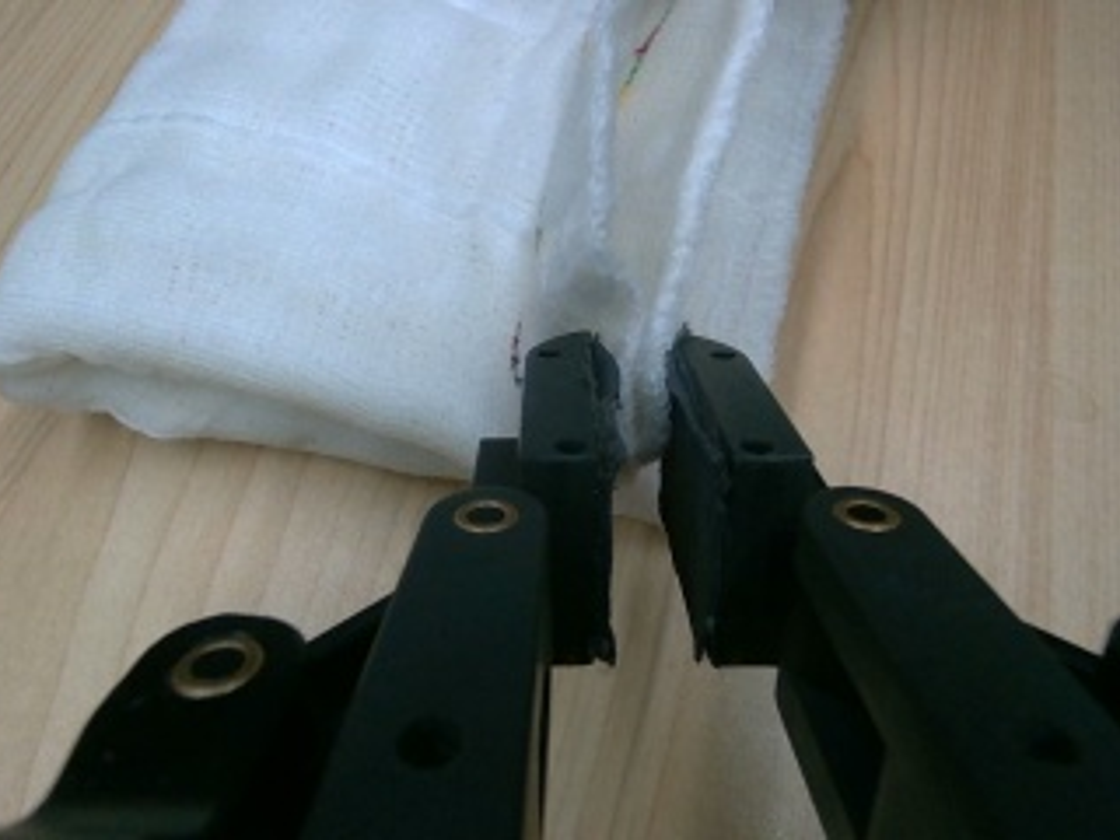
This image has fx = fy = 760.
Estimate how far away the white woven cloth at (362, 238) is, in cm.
13.6
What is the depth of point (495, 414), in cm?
11.1
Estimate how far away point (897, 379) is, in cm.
13.7
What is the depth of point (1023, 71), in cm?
16.7
